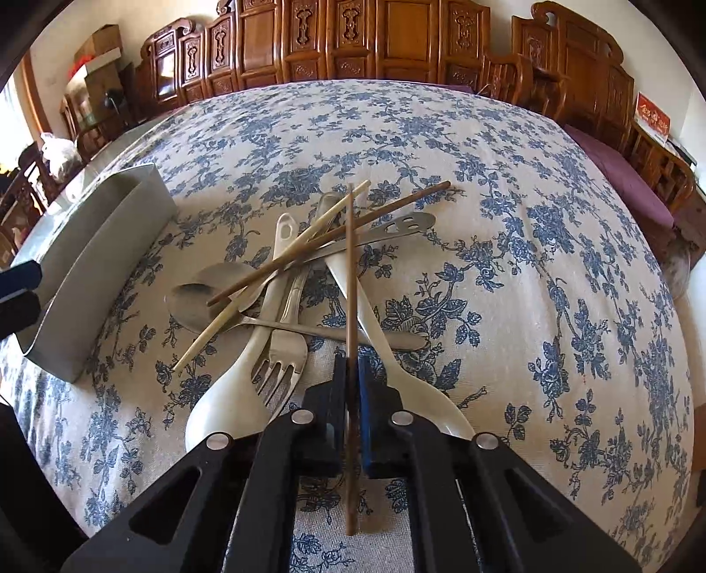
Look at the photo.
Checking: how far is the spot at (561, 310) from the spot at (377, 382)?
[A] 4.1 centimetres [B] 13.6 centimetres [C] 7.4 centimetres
[B] 13.6 centimetres
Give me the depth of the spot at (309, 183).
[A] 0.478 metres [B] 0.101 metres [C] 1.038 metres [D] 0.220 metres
[D] 0.220 metres
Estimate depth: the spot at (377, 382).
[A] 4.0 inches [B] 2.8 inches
[A] 4.0 inches
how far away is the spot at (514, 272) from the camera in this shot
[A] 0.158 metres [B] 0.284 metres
[A] 0.158 metres
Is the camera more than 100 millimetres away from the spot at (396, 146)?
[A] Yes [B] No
[A] Yes
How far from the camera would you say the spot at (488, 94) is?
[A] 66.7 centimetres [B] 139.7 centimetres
[A] 66.7 centimetres
